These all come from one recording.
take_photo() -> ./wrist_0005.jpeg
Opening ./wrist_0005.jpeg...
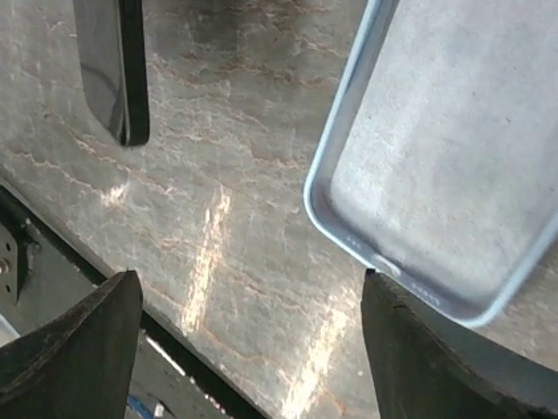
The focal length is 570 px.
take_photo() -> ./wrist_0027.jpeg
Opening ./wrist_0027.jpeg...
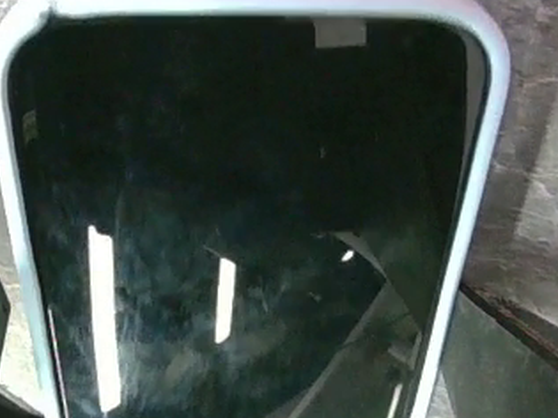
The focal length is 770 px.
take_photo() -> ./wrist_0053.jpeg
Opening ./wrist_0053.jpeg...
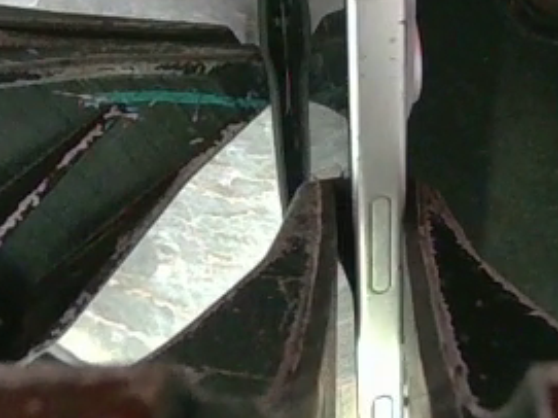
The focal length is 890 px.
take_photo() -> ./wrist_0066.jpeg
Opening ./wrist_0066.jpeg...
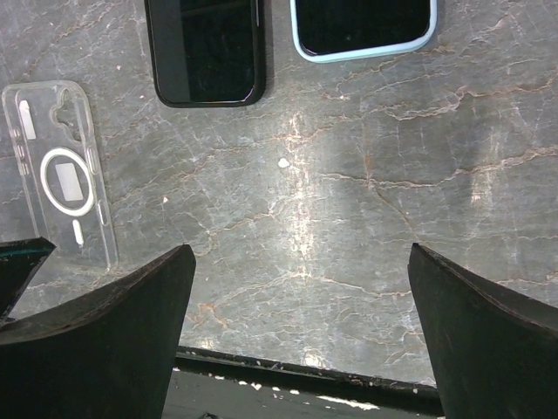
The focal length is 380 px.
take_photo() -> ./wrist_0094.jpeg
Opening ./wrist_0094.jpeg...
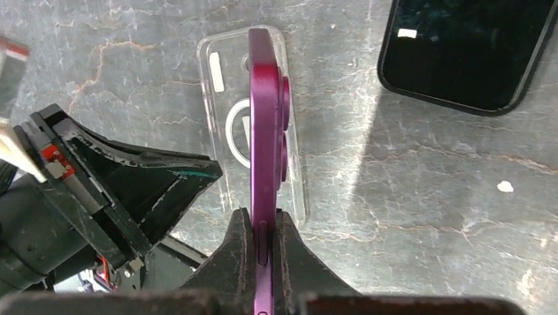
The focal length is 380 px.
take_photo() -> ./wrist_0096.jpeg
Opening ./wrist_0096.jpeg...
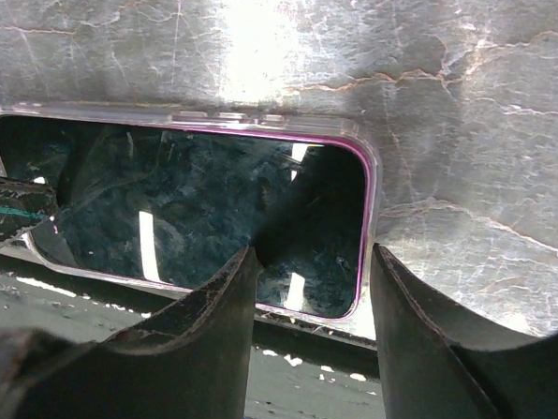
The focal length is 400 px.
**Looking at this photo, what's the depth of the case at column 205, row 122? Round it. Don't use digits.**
fourteen centimetres

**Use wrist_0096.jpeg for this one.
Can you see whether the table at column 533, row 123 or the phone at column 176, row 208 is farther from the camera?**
the phone

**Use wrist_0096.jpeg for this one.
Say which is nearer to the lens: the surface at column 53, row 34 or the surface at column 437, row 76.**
the surface at column 437, row 76

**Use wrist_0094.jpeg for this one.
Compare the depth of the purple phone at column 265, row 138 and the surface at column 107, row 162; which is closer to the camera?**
the purple phone at column 265, row 138

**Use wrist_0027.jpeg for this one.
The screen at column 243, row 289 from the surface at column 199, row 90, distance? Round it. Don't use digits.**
four centimetres

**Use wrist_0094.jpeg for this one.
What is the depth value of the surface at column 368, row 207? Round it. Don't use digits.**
twenty-six centimetres

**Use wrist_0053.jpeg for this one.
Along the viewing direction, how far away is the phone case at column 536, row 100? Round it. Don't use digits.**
sixteen centimetres

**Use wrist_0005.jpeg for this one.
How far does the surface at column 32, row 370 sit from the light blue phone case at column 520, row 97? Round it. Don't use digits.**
fourteen centimetres

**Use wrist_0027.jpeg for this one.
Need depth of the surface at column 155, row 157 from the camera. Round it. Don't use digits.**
eleven centimetres

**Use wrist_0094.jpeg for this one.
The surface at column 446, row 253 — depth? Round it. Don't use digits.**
twenty-three centimetres

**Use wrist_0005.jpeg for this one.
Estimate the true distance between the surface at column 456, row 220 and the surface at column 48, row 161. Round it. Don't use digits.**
twenty-four centimetres

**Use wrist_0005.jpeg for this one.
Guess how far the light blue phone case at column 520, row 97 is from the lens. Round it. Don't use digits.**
sixteen centimetres

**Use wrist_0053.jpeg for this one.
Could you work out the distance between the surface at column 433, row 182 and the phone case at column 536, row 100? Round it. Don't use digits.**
three centimetres

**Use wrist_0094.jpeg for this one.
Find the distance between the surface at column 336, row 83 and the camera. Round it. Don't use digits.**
twenty-five centimetres

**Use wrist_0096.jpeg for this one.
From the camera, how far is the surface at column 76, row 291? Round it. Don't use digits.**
twenty-one centimetres

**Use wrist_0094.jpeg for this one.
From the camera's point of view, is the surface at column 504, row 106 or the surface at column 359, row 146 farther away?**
the surface at column 359, row 146

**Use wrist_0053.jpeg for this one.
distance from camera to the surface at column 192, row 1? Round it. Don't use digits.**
twenty-one centimetres

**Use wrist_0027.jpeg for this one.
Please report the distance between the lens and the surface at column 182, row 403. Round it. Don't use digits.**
fourteen centimetres

